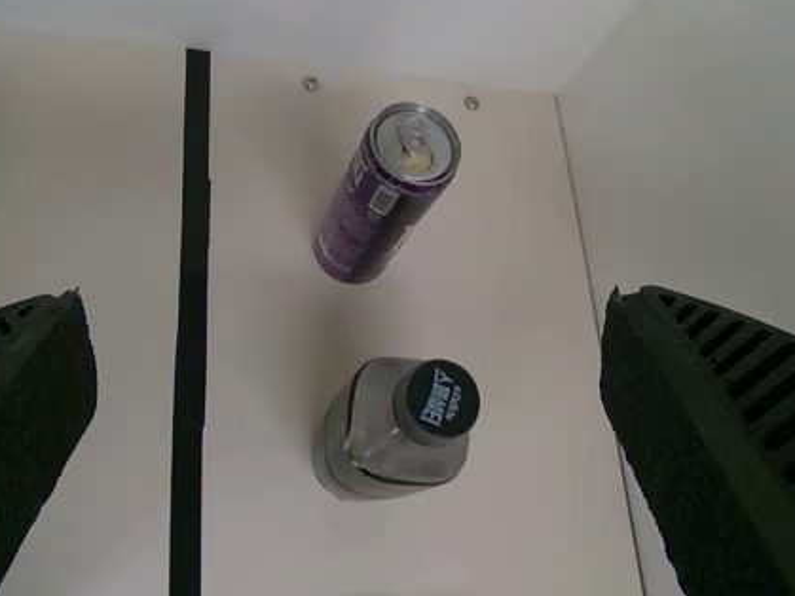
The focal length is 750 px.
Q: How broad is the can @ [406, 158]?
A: about 5.2 cm
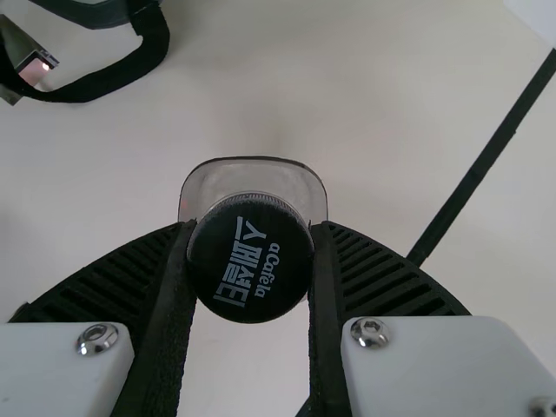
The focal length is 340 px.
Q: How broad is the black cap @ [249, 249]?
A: about 3.7 cm
